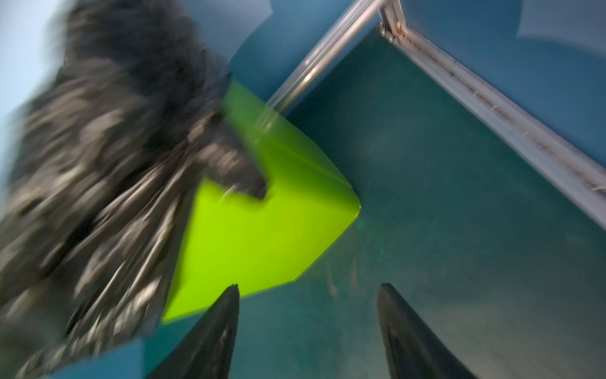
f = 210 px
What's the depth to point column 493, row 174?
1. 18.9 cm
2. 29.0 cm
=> 2
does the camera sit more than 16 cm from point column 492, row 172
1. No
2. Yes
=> 2
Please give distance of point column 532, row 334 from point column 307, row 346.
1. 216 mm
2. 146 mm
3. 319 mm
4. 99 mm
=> 3
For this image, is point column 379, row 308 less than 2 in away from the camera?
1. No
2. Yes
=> 1
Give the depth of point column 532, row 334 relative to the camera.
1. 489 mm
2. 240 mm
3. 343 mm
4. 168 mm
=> 2
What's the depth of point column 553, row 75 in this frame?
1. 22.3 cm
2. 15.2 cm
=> 1
